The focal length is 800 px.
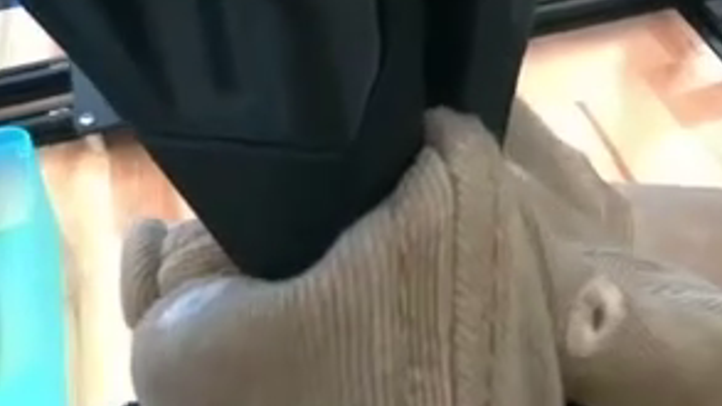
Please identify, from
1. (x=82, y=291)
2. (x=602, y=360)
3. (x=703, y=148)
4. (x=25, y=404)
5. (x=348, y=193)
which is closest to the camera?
(x=348, y=193)

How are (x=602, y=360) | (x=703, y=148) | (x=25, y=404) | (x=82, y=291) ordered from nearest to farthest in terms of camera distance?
(x=602, y=360) < (x=25, y=404) < (x=82, y=291) < (x=703, y=148)

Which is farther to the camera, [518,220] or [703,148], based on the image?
[703,148]

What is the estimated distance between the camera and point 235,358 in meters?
0.077

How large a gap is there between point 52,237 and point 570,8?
38.3 centimetres

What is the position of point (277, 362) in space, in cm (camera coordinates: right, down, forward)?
(-0.8, 1.6, 7.6)

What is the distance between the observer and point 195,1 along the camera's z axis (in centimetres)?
6.5

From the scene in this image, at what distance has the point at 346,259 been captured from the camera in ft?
0.244

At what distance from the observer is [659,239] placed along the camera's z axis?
0.369 meters

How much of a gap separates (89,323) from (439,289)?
397mm

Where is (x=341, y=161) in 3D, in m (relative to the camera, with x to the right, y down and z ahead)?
(-0.002, -0.003, 0.069)

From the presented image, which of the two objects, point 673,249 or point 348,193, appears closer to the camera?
point 348,193

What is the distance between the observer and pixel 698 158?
495 millimetres

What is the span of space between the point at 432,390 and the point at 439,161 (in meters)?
0.022

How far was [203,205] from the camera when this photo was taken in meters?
0.081

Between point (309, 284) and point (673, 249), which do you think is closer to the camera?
point (309, 284)

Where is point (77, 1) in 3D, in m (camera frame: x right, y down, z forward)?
(-0.025, -0.018, 0.071)

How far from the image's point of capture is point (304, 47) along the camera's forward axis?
0.063 metres

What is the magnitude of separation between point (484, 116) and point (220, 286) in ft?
0.104

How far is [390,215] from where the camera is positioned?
2.92 inches

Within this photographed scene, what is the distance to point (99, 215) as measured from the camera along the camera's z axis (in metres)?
0.494

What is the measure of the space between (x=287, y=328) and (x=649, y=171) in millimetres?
451

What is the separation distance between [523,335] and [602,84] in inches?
19.43
